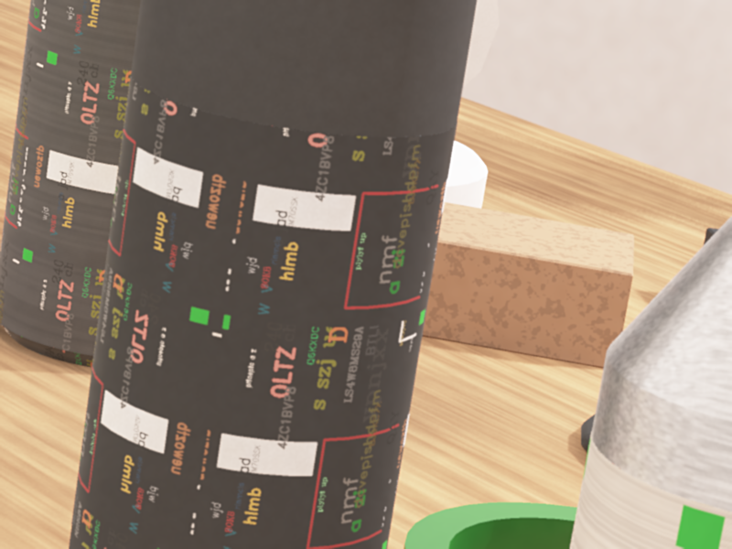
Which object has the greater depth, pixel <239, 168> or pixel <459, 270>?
Pixel <459, 270>
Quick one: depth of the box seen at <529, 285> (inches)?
38.0 inches
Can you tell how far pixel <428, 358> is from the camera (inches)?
37.4 inches
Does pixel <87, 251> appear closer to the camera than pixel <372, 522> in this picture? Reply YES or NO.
NO
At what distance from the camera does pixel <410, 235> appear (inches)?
23.2 inches
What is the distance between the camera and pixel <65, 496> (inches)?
29.8 inches
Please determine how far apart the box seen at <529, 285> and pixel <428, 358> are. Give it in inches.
1.9 inches
